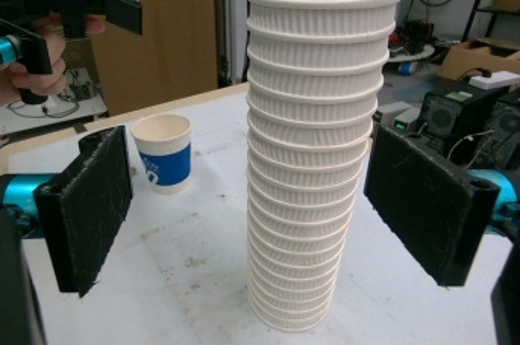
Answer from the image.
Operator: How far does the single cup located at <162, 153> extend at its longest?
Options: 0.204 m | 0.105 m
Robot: 0.105 m
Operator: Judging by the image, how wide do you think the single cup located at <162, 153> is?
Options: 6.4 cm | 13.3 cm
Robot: 6.4 cm
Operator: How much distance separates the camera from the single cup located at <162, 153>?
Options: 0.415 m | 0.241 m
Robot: 0.415 m
